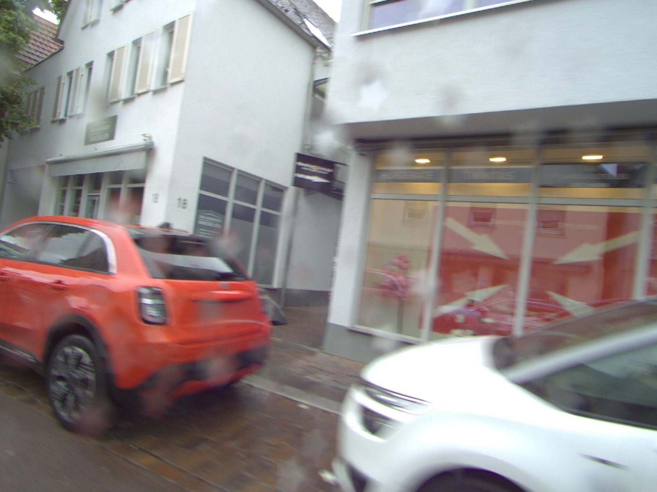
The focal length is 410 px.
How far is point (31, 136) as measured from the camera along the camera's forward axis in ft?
45.8

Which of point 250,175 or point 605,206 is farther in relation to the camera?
point 250,175

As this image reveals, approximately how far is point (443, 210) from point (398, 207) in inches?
53.4

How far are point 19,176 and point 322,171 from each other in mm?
14789

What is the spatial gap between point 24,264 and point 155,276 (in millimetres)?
1479

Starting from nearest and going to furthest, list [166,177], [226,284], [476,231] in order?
[226,284]
[476,231]
[166,177]

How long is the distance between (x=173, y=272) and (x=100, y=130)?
30.0 feet

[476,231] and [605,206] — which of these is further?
[476,231]

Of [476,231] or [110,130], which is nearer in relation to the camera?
[476,231]

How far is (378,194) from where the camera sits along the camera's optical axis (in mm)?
6856

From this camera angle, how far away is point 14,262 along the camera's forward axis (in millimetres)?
3704

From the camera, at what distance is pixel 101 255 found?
306cm

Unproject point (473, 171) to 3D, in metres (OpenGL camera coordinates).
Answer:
(2.00, 0.99, -5.69)

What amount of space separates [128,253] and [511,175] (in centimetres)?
472

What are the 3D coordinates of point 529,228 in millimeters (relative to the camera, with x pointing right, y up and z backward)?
(2520, 210, -5188)

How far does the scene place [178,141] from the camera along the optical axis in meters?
8.29

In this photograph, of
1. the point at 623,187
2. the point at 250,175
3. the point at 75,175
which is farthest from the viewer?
the point at 75,175

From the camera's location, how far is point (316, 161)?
259 inches

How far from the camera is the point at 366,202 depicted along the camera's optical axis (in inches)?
252

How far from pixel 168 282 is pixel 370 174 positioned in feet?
13.5

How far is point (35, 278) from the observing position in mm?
3284

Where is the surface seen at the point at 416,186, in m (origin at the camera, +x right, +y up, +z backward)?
(1.48, 0.96, -6.96)

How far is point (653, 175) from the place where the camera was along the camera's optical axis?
4654 mm
